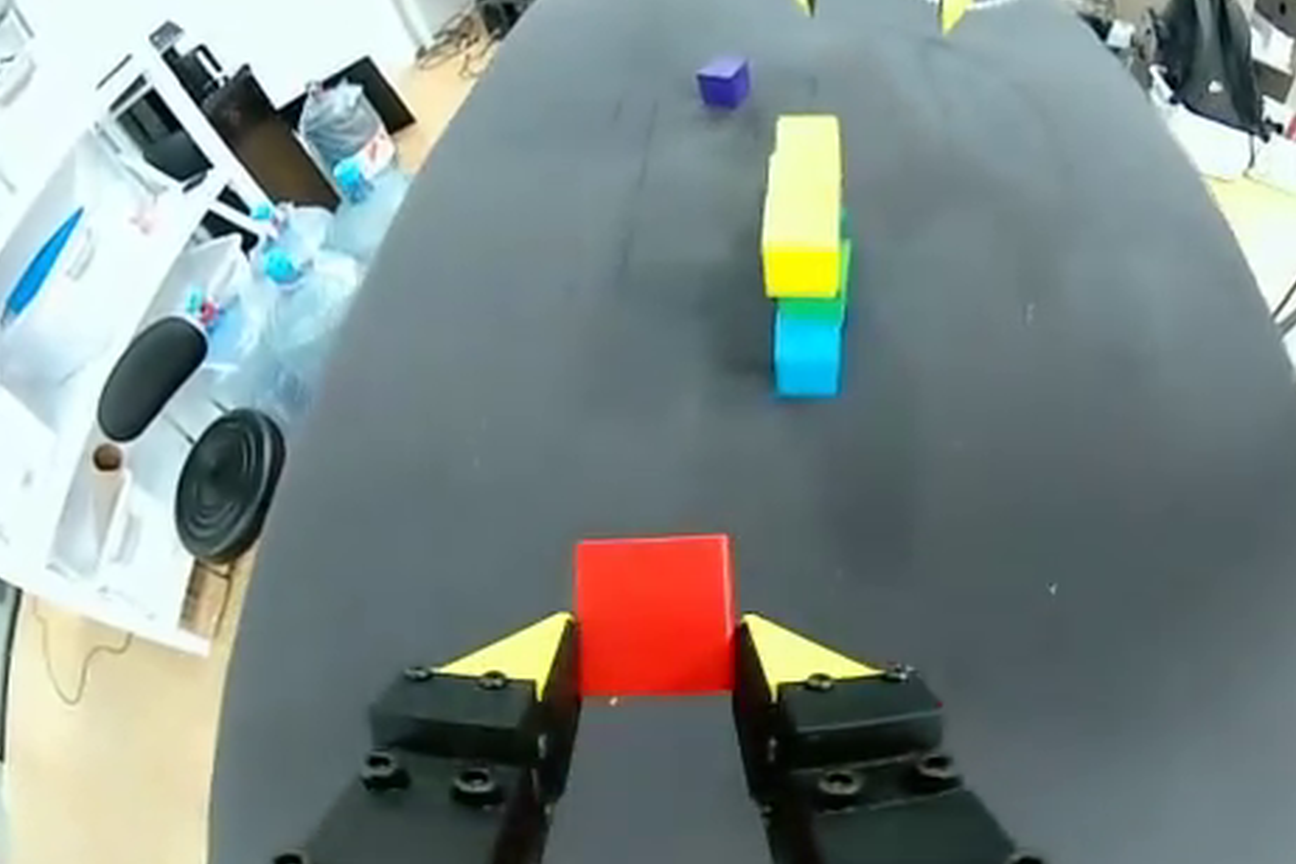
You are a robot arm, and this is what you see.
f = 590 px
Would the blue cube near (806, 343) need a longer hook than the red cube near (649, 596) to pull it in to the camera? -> yes
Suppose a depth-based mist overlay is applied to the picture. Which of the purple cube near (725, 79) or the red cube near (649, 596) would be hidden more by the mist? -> the purple cube
